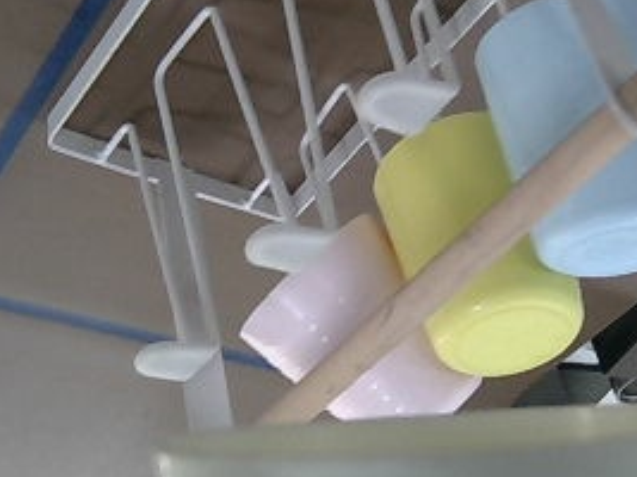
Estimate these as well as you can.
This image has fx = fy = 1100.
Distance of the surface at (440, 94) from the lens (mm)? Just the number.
300
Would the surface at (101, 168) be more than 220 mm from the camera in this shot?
yes
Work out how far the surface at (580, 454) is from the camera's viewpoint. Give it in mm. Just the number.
91
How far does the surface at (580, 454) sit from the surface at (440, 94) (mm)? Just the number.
217
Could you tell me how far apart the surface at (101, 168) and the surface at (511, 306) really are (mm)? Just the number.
228
